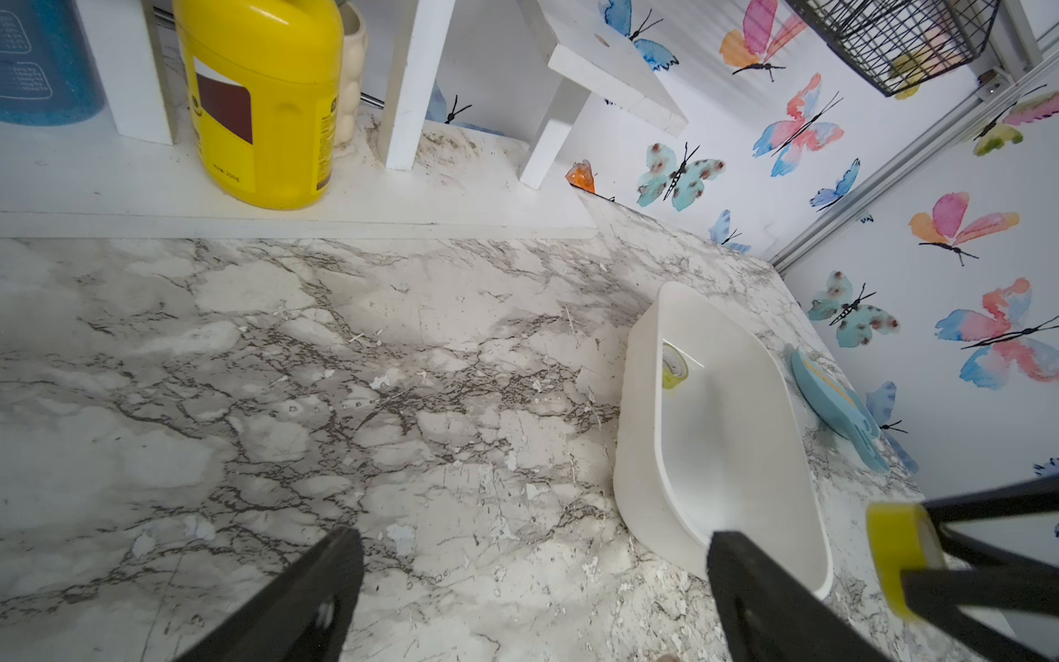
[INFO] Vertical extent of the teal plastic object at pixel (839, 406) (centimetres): 4
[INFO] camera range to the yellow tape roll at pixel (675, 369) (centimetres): 37
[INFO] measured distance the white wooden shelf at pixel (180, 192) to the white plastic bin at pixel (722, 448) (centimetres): 46
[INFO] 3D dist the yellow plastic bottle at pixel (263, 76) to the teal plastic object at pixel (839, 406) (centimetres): 67
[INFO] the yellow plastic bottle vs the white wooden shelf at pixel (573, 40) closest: yellow plastic bottle
